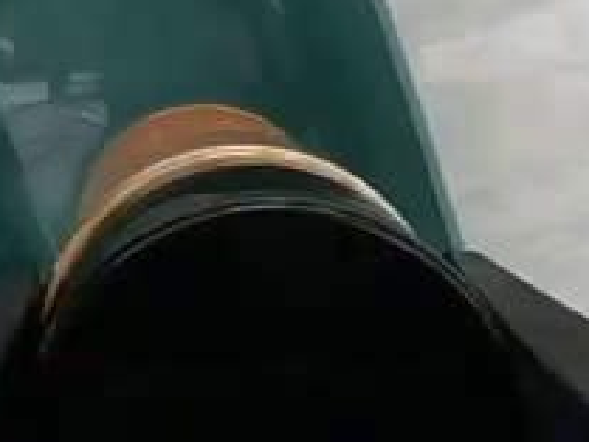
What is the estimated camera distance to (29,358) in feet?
0.290

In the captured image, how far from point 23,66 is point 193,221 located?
157 millimetres

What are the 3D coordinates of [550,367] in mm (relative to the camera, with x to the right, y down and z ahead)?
(21, 12, 83)

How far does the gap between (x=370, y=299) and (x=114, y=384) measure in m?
0.024

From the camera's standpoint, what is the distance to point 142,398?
83 mm

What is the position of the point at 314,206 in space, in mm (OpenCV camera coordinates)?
(1, -1, 84)

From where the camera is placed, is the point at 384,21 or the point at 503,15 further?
the point at 503,15

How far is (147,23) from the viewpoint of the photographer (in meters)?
0.221

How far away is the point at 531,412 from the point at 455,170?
161 mm

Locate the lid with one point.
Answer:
(178, 195)

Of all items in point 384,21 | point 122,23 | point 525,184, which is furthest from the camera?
point 525,184

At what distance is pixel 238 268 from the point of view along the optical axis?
0.083 metres

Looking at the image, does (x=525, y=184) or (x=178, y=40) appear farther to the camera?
(x=525, y=184)

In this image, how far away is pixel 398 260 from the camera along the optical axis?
0.085 m

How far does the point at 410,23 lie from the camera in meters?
0.229

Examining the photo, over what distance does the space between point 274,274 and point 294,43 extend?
0.147 meters

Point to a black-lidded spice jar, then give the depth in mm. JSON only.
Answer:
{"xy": [269, 434], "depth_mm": 85}

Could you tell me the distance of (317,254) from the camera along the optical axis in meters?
0.084

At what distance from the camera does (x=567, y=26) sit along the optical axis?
23.2cm
